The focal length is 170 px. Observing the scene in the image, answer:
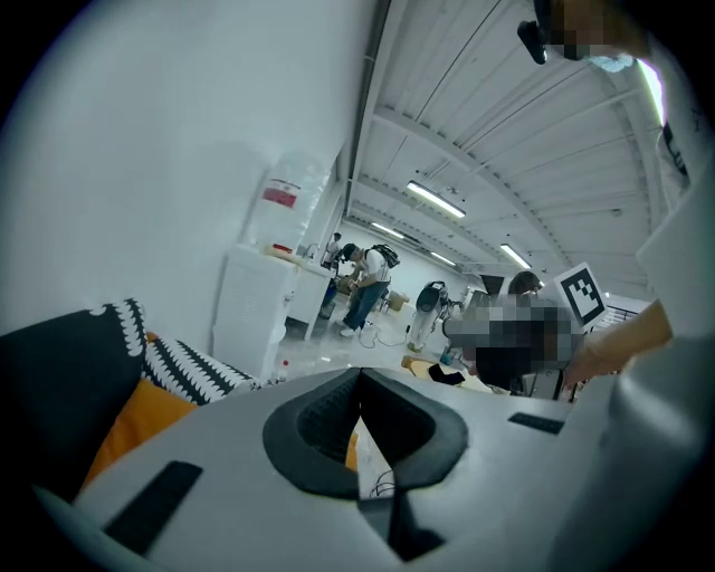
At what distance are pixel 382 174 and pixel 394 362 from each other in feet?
10.889

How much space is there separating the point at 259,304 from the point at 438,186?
10.536 feet

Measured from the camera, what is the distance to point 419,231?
4375mm

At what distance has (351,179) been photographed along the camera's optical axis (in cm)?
327.2

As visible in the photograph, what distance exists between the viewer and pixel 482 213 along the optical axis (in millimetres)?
2701

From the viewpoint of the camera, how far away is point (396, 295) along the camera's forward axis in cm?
433.8

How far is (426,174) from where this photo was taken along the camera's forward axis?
2.477 metres

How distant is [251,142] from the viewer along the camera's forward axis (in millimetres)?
476

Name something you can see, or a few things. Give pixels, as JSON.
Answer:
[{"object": "dark cushion", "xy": [56, 385]}]

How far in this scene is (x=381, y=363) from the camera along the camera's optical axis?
1.877 m

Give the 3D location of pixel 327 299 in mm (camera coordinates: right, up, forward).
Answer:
(-516, -272, 2650)

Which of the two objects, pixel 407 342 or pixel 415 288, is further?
pixel 415 288

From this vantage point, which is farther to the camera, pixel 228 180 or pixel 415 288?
pixel 415 288

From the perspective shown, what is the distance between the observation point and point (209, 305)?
59.9 centimetres

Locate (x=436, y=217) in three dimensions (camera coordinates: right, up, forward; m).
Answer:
(1.708, 1.481, 3.487)

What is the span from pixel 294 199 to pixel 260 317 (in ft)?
1.711

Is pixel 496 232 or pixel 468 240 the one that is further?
pixel 468 240

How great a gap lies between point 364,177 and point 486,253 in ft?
11.425
